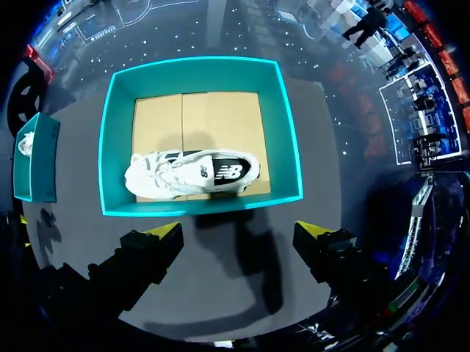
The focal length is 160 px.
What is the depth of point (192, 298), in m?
0.330
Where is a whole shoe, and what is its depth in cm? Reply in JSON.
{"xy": [191, 172], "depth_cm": 26.7}
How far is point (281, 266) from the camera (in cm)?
38.9
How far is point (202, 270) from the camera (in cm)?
34.7
